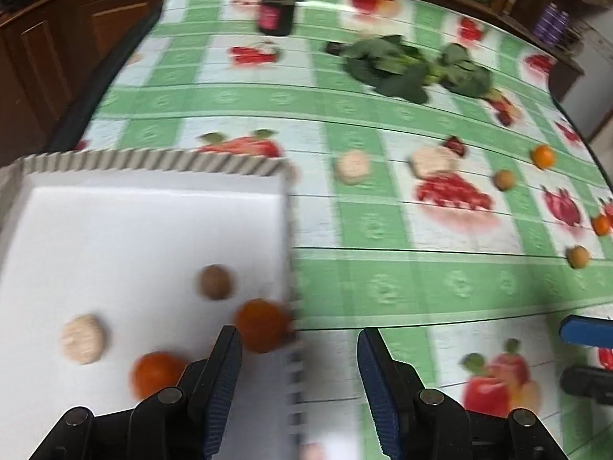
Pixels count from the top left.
1. Measure how far the brown round fruit at (x=214, y=281) and the dark jar at (x=276, y=13) are from each other. Answer in mm.
386 millimeters
2. How wide is the brown round fruit at (x=214, y=281) from the gripper's point of view? Answer in mm.
22 millimeters
3. Which of these two is further from the camera: the pale rough fruit at (x=82, y=339), the dark jar at (x=276, y=13)?
The dark jar
4. How far is the brown round fruit at (x=214, y=281) from where the picture was taken? Answer in mm.
187 millimeters
